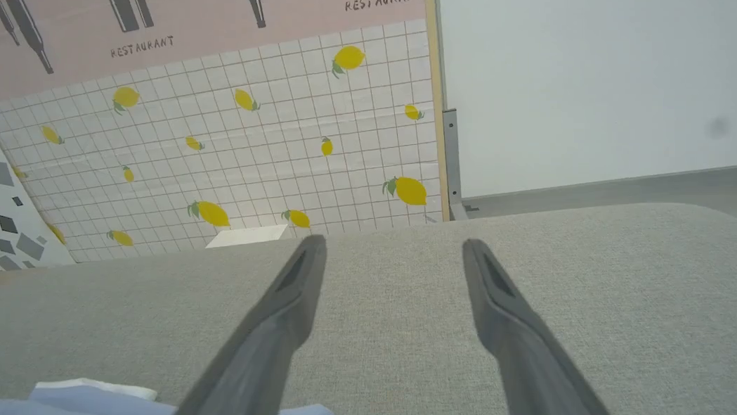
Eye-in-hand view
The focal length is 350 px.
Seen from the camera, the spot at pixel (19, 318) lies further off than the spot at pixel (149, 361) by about 4 in.
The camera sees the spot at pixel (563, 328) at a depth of 10 in.
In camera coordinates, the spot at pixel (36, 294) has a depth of 18 in.
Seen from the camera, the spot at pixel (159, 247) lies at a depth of 41 in.
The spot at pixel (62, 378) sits 11 in from the camera.
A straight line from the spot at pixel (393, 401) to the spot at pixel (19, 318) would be 18 in long.
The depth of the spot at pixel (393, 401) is 9 in.
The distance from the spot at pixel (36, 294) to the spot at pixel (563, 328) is 24 in.
